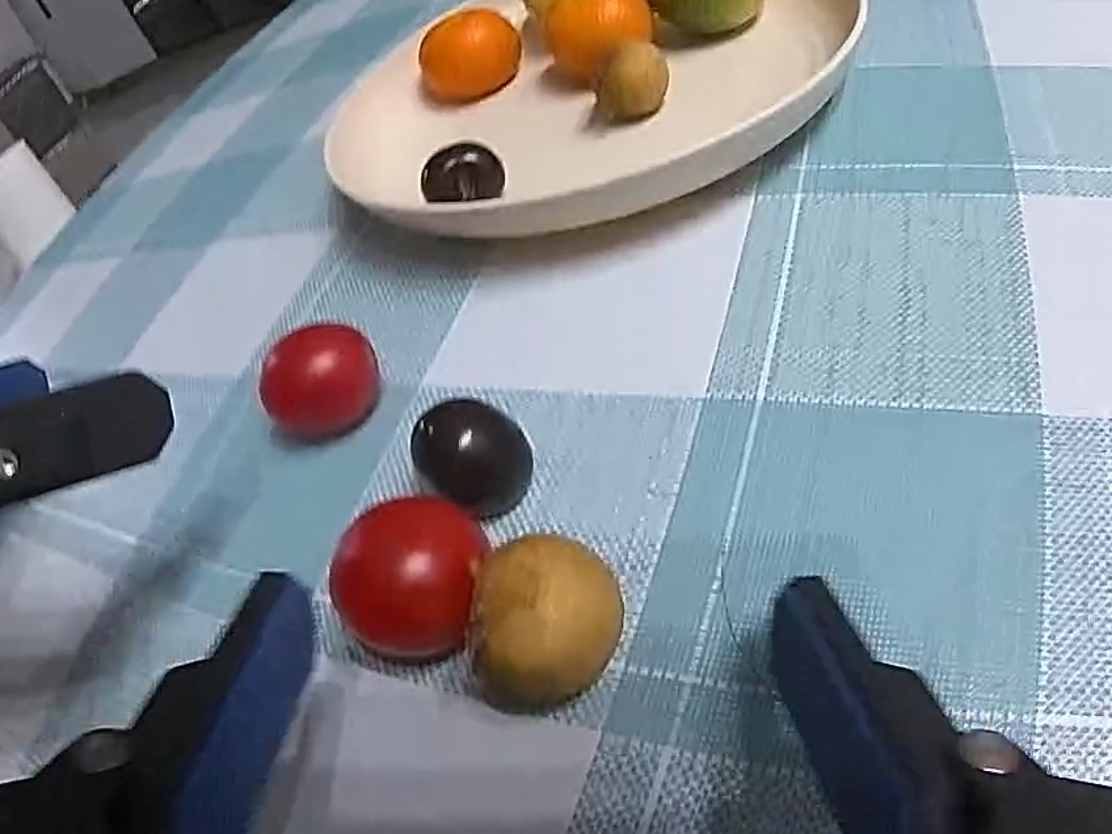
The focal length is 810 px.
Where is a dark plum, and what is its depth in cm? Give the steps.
Pixel: (472, 453)
Endpoints: (416, 420), (530, 488)
Span in pixels = sqrt((530 - 416)**2 + (488 - 420)**2) = 133 px
Physical span ~ 2.8 cm
Distance from the camera = focal length * physical span / span in pixels = 810 * 2.8 / 133 = 17.1 cm
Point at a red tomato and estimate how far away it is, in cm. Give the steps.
Pixel: (319, 380)
Endpoints: (263, 410), (376, 354)
Span in pixels = sqrt((376 - 263)**2 + (410 - 354)**2) = 126 px
Physical span ~ 3.3 cm
Distance from the camera = focal length * physical span / span in pixels = 810 * 3.3 / 126 = 21.2 cm
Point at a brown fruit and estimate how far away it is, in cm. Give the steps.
Pixel: (548, 620)
Endpoints: (471, 622), (623, 622)
Span in pixels = 623 - 471 = 152 px
Physical span ~ 2.5 cm
Distance from the camera = focal length * physical span / span in pixels = 810 * 2.5 / 152 = 13.3 cm
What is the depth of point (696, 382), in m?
0.179
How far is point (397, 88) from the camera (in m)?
0.317
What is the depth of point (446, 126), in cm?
30.4
